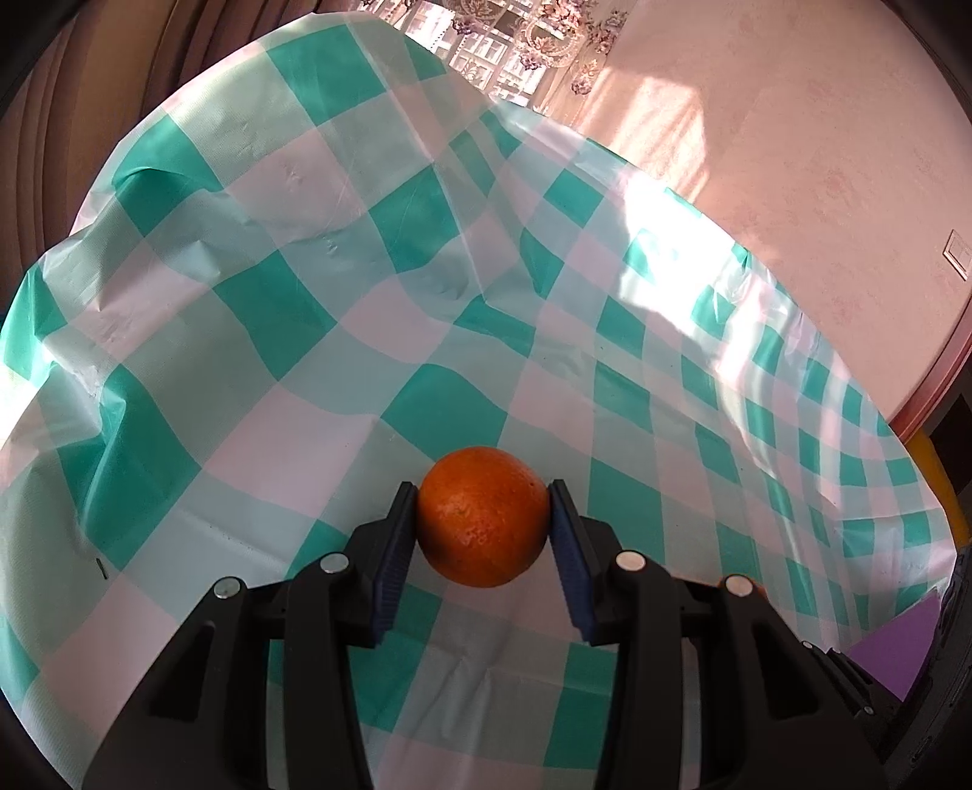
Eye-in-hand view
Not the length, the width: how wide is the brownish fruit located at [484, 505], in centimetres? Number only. 3.9
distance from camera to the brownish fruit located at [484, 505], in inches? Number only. 3.9
